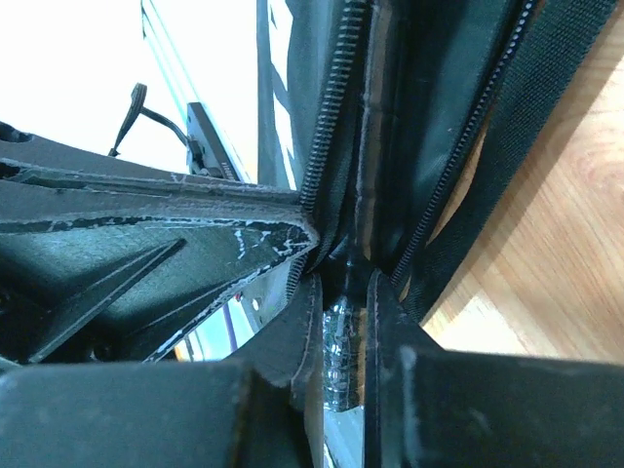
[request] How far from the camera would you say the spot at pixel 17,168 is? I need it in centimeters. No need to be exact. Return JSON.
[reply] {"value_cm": 11}
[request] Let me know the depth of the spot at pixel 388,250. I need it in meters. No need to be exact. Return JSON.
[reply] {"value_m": 0.13}
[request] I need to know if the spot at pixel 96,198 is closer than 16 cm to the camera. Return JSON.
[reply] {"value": true}
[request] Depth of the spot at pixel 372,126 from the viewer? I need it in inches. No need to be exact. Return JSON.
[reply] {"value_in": 4}
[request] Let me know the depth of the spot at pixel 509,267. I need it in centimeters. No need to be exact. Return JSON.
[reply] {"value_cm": 12}
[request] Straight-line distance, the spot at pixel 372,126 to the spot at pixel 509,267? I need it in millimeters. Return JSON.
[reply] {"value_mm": 57}
